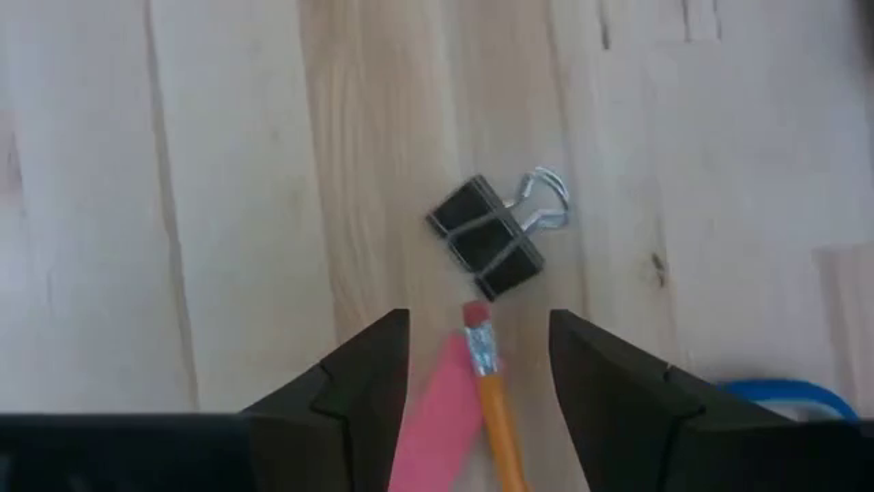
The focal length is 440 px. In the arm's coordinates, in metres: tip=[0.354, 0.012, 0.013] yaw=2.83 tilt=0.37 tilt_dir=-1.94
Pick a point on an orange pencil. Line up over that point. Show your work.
Orange pencil: pixel (488, 401)
Where the gripper would land: (471, 309)
Gap right in the picture ≈ 0.005 m
Gap up in the picture ≈ -0.026 m
Picture right, in the arm's axes = (cos(yaw), sin(yaw)) = (cos(2.83), sin(2.83)) = (-0.952, 0.307)
Picture up, in the arm's axes = (-sin(yaw), cos(yaw)) = (-0.307, -0.952)
Move = gap right × picture right + gap up × picture up = 0.005 × (-0.952, 0.307) + (-0.026) × (-0.307, -0.952) = (0.003, 0.026) m
Goal = tip + move = (0.354, 0.012) + (0.003, 0.026) = (0.357, 0.038) m
Length of the move = √(0.003² + 0.026²) = 0.026 m
Lined up already (within 0.02 m)? 0.026 ≥ 0.02, so no
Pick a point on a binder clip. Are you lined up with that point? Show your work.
Binder clip: pixel (495, 234)
Where the gripper would land: (471, 309)
Gap right in the picture ≈ 0.006 m
Gap up in the picture ≈ 0.022 m
Picture right, in the arm's axes = (cos(yaw), sin(yaw)) = (cos(2.83), sin(2.83)) = (-0.952, 0.307)
Picture up, in the arm's axes = (-sin(yaw), cos(yaw)) = (-0.307, -0.952)
Move = gap right × picture right + gap up × picture up = 0.006 × (-0.952, 0.307) + 0.022 × (-0.307, -0.952) = (-0.012, -0.019) m
Goal = tip + move = (0.354, 0.012) + (-0.012, -0.019) = (0.342, -0.007) m
Length of the move = √((-0.012)² + (-0.019)²) = 0.022 m
Lined up (within 0.02 m)? 0.022 ≥ 0.02, so no
